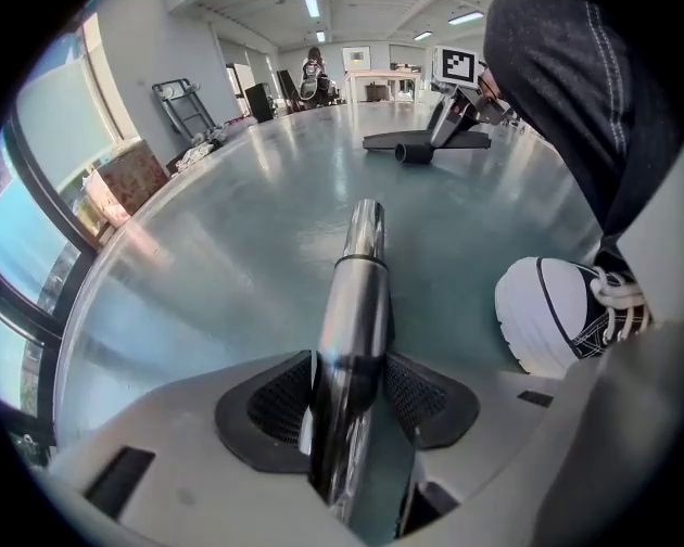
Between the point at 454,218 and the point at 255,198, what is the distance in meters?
0.323

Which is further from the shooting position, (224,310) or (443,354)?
(224,310)

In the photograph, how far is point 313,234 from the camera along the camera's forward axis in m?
0.189

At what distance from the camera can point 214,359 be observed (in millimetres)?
121

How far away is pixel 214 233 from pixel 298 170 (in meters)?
0.207

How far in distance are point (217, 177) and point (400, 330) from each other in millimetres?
659

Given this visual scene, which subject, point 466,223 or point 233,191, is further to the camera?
point 233,191

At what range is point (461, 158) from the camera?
276 millimetres

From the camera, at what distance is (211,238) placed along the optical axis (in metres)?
0.224

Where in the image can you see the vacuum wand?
[361,287]

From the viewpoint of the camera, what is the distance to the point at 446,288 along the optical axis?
133 mm

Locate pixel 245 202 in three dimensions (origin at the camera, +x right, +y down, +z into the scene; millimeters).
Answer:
(-178, -131, 266)

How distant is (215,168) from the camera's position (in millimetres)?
521

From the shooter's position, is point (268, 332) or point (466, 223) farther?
point (466, 223)

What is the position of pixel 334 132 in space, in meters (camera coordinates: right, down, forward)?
(-0.029, -0.505, 0.482)

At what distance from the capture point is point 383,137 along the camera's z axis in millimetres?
298

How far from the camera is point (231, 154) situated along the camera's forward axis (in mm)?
622

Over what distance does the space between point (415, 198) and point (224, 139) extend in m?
2.534
